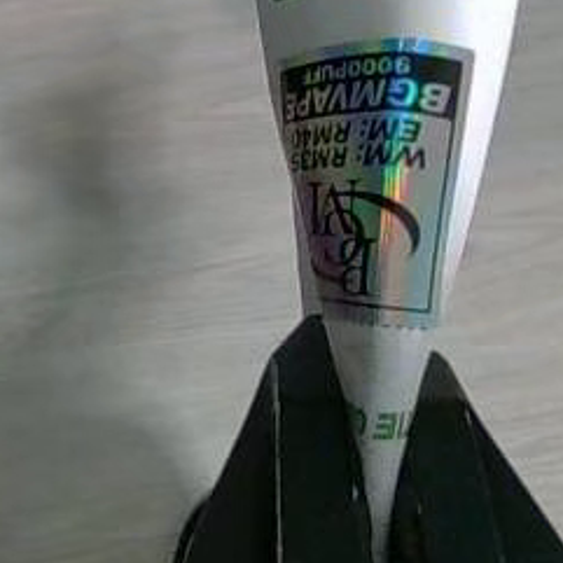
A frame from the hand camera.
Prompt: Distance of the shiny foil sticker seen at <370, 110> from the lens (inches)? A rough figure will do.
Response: 3in

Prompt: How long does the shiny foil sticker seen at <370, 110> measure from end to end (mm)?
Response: 22mm

